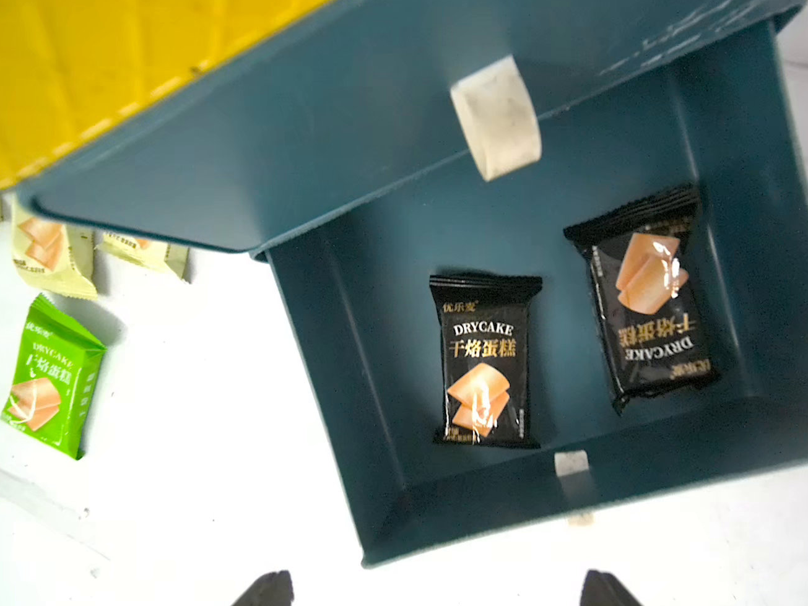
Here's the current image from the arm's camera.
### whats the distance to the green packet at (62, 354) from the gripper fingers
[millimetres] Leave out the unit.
273

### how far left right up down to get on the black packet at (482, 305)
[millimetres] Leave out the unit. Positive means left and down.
-19, -17

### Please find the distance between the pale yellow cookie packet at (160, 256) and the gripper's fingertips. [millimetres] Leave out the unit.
227

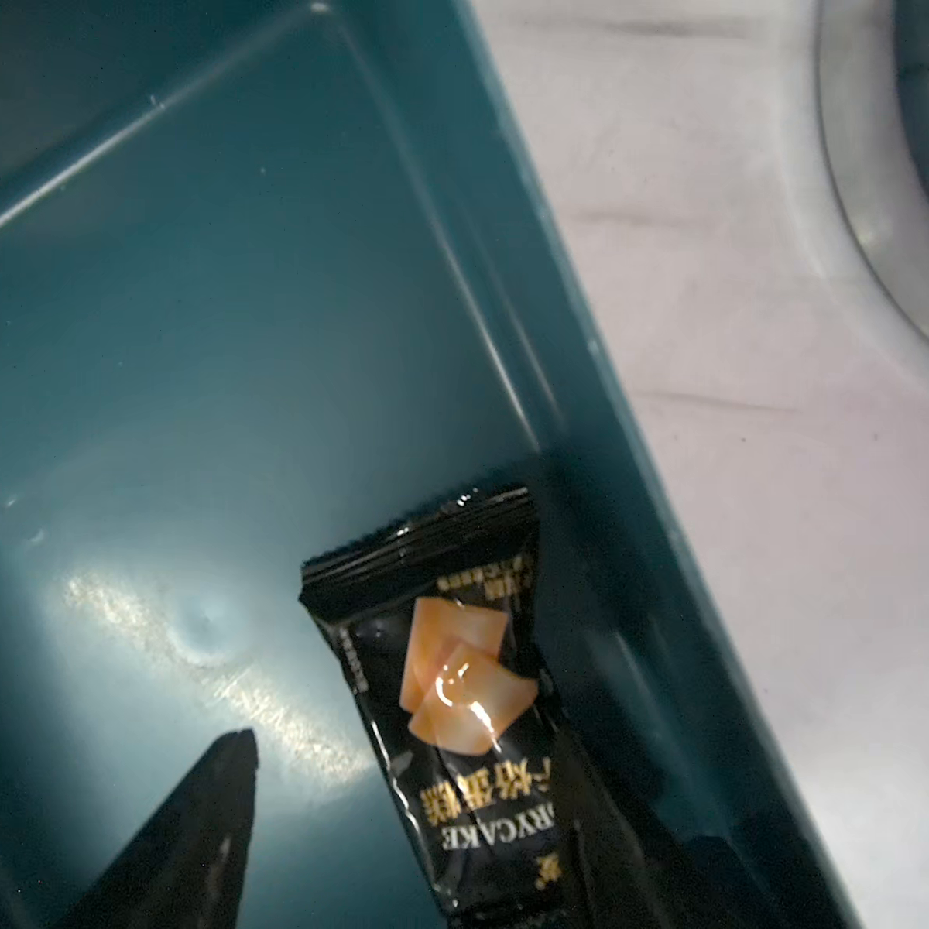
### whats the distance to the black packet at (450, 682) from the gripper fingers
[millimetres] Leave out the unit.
16

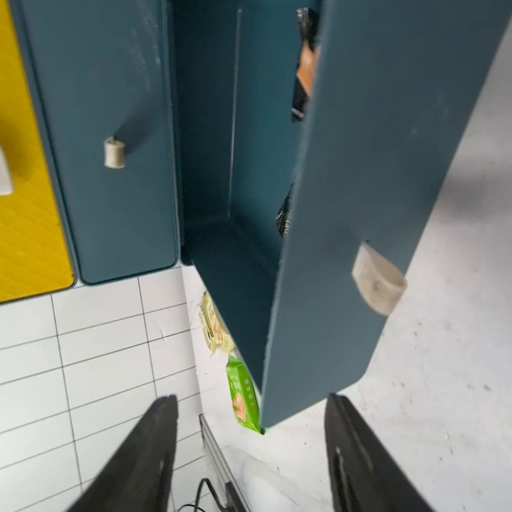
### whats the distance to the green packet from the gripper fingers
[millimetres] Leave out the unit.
288

